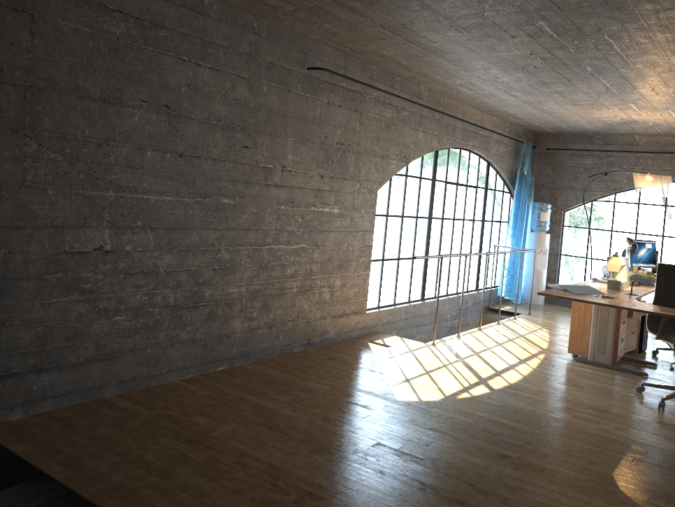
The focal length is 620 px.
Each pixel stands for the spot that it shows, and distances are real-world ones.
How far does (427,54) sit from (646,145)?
4.95m

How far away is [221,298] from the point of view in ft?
14.3

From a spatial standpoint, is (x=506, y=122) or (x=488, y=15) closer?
(x=488, y=15)

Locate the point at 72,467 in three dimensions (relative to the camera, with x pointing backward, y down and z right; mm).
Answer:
(-2826, 935, -1167)

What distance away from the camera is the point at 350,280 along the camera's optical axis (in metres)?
5.66

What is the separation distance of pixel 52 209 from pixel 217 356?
1639mm

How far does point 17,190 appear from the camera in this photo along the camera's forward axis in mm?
3090

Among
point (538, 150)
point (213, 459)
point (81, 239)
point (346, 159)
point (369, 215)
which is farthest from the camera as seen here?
point (538, 150)

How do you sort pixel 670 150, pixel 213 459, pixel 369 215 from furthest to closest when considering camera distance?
pixel 670 150, pixel 369 215, pixel 213 459

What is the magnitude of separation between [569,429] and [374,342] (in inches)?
84.0

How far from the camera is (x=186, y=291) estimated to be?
161 inches

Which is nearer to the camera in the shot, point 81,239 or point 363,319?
point 81,239

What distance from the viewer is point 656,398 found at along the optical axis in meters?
4.81

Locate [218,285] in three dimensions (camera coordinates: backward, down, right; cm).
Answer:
(-432, 22, -83)

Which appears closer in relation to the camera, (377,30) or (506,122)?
(377,30)

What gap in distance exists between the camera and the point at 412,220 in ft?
114

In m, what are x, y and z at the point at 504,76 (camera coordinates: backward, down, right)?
(-5.46, -1.60, 1.52)

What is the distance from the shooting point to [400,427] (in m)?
3.68

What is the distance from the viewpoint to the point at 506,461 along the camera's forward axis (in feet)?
11.0

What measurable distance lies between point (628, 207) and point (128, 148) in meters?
22.9

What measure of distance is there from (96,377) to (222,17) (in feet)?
7.83

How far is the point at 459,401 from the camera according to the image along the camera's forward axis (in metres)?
4.28

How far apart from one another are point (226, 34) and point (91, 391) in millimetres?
2387
